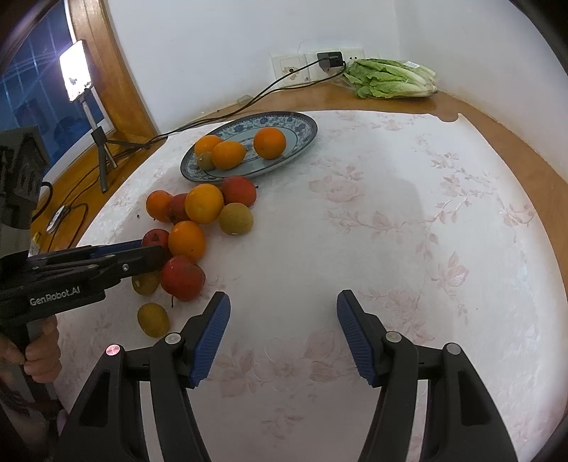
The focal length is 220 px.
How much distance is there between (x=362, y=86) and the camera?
1.163 feet

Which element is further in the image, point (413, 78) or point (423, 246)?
point (413, 78)

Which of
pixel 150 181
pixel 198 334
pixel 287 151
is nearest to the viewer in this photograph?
pixel 198 334

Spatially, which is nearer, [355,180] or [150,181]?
[355,180]

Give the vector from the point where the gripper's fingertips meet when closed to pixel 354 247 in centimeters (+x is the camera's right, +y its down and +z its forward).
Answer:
(4.6, -3.0, 1.7)

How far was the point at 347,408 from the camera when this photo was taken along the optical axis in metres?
0.086

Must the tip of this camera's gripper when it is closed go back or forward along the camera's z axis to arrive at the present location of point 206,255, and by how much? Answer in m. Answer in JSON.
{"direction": "forward", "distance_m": 0.038}

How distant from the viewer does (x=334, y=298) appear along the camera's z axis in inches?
5.00

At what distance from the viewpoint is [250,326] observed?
125 millimetres

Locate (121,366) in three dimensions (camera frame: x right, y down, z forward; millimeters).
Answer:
(-59, 46, 51)

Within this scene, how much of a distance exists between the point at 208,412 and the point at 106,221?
0.297 metres

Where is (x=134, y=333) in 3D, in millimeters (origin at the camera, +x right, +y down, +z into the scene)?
(-121, 76, 131)

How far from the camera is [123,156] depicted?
1.415 feet

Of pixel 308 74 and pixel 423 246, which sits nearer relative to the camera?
pixel 423 246

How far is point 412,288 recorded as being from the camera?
0.388 feet

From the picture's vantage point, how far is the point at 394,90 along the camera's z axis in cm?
31.8

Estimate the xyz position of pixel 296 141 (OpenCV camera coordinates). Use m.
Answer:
(0.012, -0.115, 0.242)

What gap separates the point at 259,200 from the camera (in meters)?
0.195

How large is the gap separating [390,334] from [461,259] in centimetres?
9.6

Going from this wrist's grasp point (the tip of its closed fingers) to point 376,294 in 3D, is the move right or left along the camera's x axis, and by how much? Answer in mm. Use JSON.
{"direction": "right", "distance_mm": 54}

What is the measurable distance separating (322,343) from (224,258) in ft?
0.309

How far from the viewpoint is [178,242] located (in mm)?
147

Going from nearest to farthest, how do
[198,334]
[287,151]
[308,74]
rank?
1. [198,334]
2. [287,151]
3. [308,74]

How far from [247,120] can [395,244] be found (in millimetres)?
281

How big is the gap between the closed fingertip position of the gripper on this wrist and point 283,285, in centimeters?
1.2

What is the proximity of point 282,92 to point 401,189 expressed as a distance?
16.94 inches

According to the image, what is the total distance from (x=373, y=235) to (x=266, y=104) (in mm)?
392
